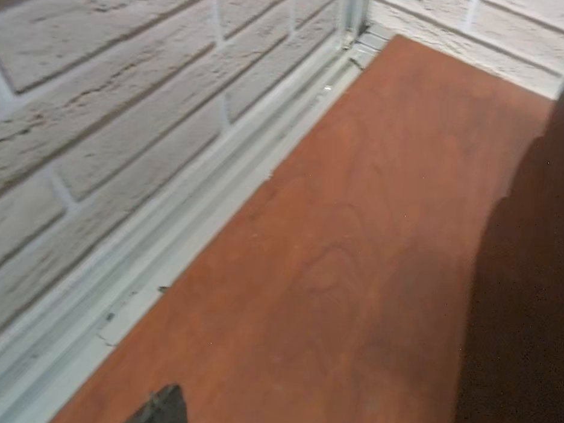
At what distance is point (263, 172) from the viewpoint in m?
0.371

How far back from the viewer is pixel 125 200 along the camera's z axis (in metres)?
0.379

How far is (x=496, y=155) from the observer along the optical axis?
371mm

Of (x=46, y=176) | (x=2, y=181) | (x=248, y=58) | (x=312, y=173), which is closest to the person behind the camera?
(x=2, y=181)

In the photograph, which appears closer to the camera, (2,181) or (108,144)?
(2,181)

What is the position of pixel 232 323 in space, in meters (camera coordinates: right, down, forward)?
(-0.028, 0.068, 0.298)

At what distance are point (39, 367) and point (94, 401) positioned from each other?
0.224 ft

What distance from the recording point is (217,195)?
1.277ft

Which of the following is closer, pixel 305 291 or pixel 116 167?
pixel 305 291

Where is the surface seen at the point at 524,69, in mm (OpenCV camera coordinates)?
(309, -170, 451)

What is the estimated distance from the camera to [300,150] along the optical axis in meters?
0.384

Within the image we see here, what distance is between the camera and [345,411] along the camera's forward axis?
0.854 ft

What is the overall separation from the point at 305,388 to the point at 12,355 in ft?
0.649

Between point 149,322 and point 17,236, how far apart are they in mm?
97

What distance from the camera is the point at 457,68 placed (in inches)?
17.83

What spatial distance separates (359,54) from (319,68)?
0.182 ft

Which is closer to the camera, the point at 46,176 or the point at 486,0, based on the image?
the point at 46,176

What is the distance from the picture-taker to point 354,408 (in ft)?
0.855

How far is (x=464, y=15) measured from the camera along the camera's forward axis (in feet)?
1.509

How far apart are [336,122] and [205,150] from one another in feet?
0.429

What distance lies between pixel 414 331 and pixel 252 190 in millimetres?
170

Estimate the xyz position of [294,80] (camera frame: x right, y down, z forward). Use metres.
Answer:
(0.017, -0.149, 0.494)

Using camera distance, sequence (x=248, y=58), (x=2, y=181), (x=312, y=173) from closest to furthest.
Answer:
(x=2, y=181)
(x=312, y=173)
(x=248, y=58)
